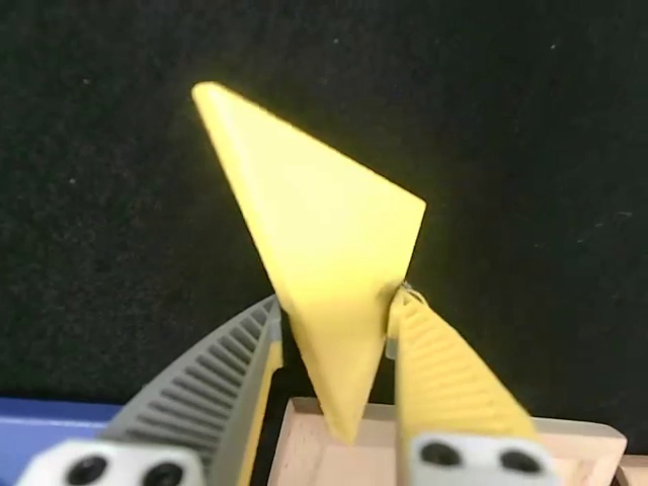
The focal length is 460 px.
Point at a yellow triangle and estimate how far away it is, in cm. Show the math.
Position in the image: (334, 228)
Edges: (265, 266), (422, 201)
Size in pixels = √((422 − 265)² + (266 − 201)²) = 170 px
True size ≈ 4.6 cm
Depth = focal length × true size / size in pixels = 460 × 4.6 / 170 = 12.4 cm
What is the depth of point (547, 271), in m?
0.134
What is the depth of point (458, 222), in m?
0.126
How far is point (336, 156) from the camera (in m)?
0.115
